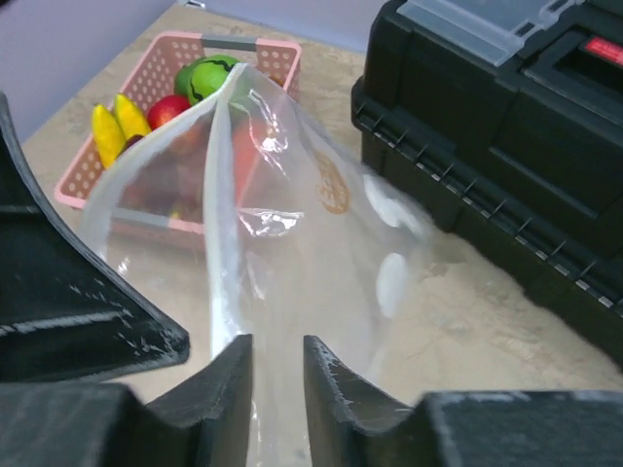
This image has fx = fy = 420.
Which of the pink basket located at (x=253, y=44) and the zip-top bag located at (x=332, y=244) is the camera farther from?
My answer is the pink basket.

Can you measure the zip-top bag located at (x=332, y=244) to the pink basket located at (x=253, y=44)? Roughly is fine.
About 29 centimeters, straight-line.

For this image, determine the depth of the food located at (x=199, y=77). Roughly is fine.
48 centimeters from the camera.

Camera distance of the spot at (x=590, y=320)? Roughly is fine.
Maybe 39 centimeters.

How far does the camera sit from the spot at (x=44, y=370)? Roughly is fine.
The spot at (x=44, y=370) sits about 14 centimeters away.

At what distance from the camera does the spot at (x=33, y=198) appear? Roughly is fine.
The depth is 14 centimeters.

